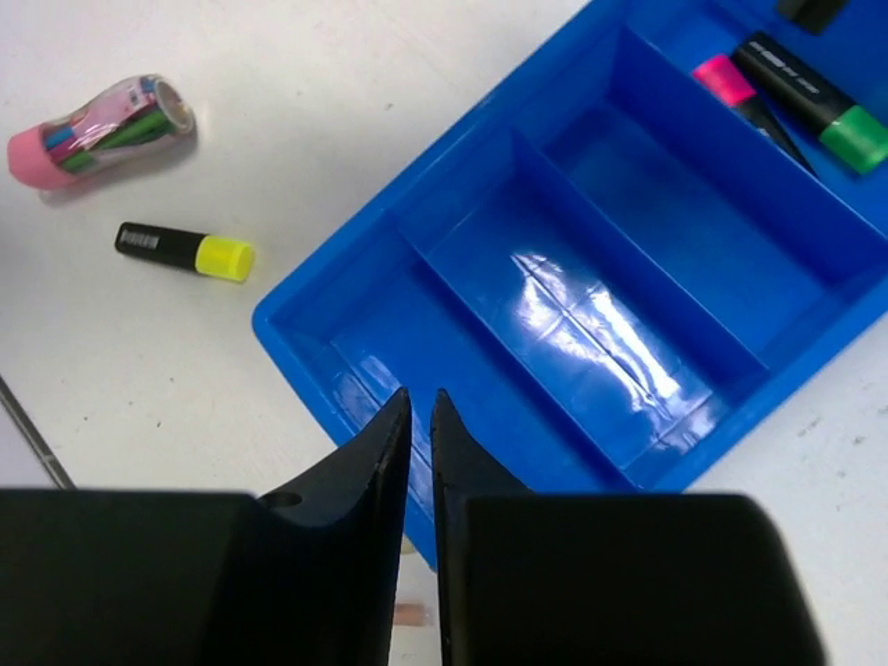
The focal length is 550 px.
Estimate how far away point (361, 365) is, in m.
0.349
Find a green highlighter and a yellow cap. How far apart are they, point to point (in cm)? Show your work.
Green highlighter: pixel (847, 128), depth ~ 30.0 cm
Yellow cap: pixel (224, 257), depth ~ 36.4 cm
Difference in the image plane ~ 37.8 cm
Depth difference = 36.4 - 30.0 = 6.4 cm
Distance = sqrt(difference in the image plane**2 + depth difference**2) = sqrt(37.8**2 + 6.4**2) = 38.3 cm
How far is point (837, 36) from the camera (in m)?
0.288
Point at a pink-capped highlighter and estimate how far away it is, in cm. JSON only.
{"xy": [716, 72], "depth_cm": 31.8}
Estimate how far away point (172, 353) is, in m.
0.378
